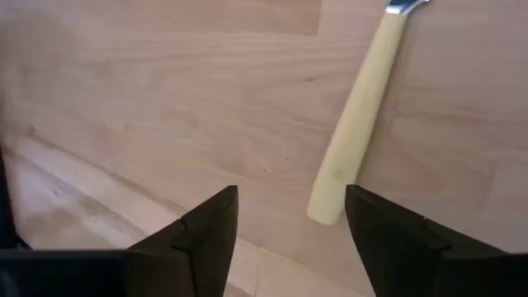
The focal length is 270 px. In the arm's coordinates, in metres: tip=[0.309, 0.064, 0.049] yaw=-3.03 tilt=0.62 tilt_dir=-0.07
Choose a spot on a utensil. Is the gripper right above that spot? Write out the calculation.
Utensil: at (355, 124)
Spot straight below the gripper: (335, 165)
Error right in the picture ≈ 0.009 m
Error up in the picture ≈ 0.023 m
Picture right, in the arm's axes = (cos(yaw), sin(yaw)) = (cos(-3.03), sin(-3.03)) = (-0.994, -0.111)
Picture up, in the arm's axes = (-sin(yaw), cos(yaw)) = (0.111, -0.994)
Move = error right * picture right + error up * picture up = 0.009 * (-0.994, -0.111) + 0.023 * (0.111, -0.994) = (-0.006, -0.024) m
Goal = tip + move = (0.309, 0.064) + (-0.006, -0.024) = (0.303, 0.040) m
Distance to move = sqrt((-0.006)^2 + (-0.024)^2) = 0.025 m
Lined up (within 0.02 m)? 0.025 >= 0.02, so no
